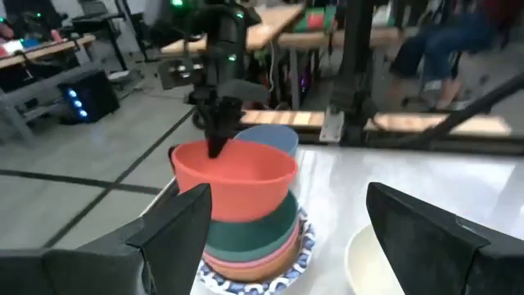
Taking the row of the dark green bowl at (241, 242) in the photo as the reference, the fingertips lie above it.
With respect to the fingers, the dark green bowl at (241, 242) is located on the left.
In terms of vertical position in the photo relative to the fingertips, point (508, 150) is further up.
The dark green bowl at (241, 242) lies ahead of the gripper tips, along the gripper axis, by 16.5 centimeters.
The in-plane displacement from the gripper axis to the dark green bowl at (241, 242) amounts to 3.8 centimeters left and 15.8 centimeters down.
